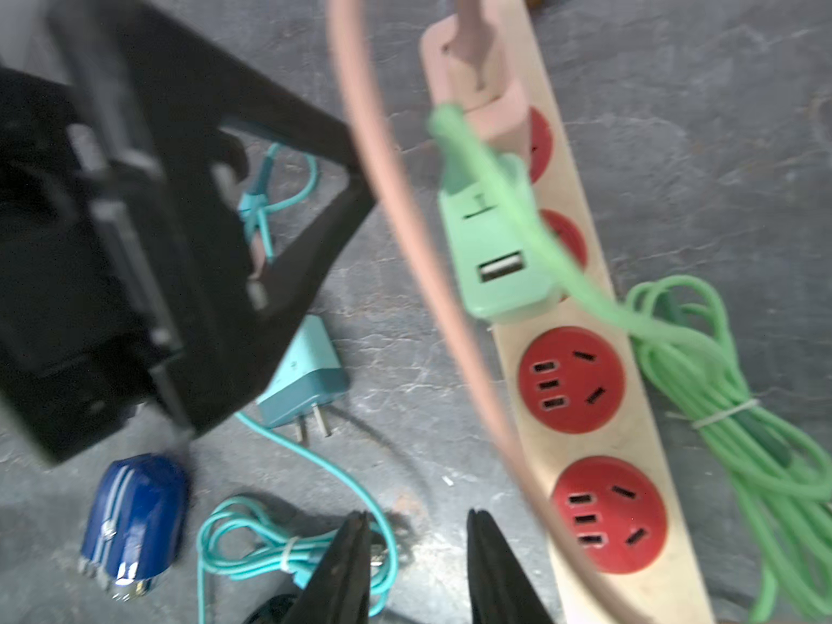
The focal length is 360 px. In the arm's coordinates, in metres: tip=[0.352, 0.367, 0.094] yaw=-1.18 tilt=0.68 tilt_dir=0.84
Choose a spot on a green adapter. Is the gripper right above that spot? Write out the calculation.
Green adapter: at (509, 289)
Where the gripper would land: (476, 460)
Error right in the image ≈ 0.025 m
Error up in the image ≈ 0.059 m
Image right, in the arm's axes = (cos(yaw), sin(yaw)) = (cos(-1.18), sin(-1.18)) = (0.381, -0.925)
Image up, in the arm's axes = (-sin(yaw), cos(yaw)) = (0.925, 0.381)
Move = error right · image right + error up · image up = 0.025 · (0.381, -0.925) + 0.059 · (0.925, 0.381) = (0.064, -0.001) m
New position = tip + move = (0.352, 0.367) + (0.064, -0.001) = (0.416, 0.366) m
Distance to move = √(0.064² + (-0.001)²) = 0.064 m
Lined up (within 0.02 m)? 0.064 ≥ 0.02, so no
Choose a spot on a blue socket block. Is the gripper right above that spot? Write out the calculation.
Blue socket block: at (307, 381)
Where the gripper would land: (476, 460)
Error right in the image ≈ -0.077 m
Error up in the image ≈ 0.034 m
Image right, in the arm's axes = (cos(yaw), sin(yaw)) = (cos(-1.18), sin(-1.18)) = (0.381, -0.925)
Image up, in the arm's axes = (-sin(yaw), cos(yaw)) = (0.925, 0.381)
Move = error right · image right + error up · image up = -0.077 · (0.381, -0.925) + 0.034 · (0.925, 0.381) = (0.002, 0.084) m
New position = tip + move = (0.352, 0.367) + (0.002, 0.084) = (0.354, 0.451) m
Distance to move = √(0.002² + 0.084²) = 0.084 m
Lined up (within 0.02 m)? 0.084 ≥ 0.02, so no
